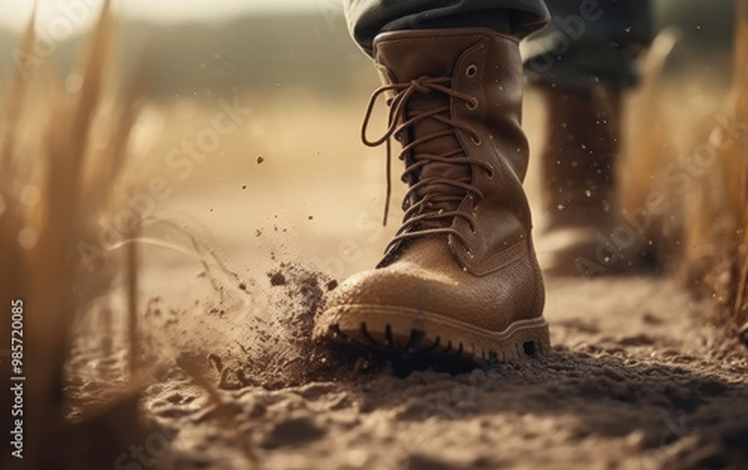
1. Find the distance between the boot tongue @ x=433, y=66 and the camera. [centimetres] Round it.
121 cm
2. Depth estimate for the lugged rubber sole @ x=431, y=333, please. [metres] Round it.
1.10 m
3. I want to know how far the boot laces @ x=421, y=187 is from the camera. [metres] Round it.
1.23 m
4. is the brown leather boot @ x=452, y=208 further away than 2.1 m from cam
no
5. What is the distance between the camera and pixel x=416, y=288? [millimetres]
1116 mm
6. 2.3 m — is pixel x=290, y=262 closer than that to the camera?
yes
